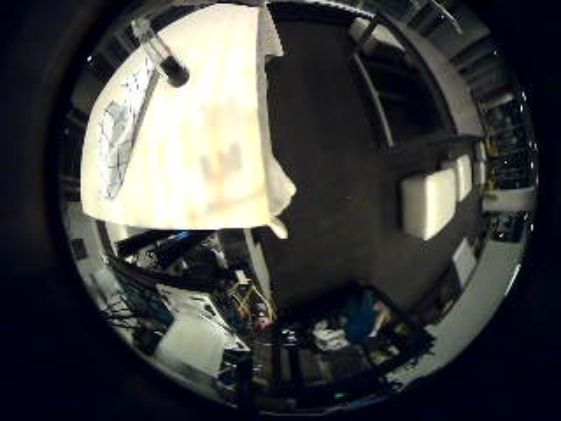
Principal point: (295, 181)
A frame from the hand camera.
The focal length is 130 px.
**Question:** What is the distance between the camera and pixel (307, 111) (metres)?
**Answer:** about 0.925 m

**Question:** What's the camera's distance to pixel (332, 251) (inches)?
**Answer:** about 32.6 in

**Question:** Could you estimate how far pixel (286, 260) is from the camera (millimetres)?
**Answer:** about 779 mm

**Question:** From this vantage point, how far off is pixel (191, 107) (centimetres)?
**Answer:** about 19.6 cm

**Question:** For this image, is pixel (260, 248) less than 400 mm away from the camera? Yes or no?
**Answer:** no

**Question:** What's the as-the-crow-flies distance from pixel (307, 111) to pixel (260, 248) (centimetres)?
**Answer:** about 98.5 cm

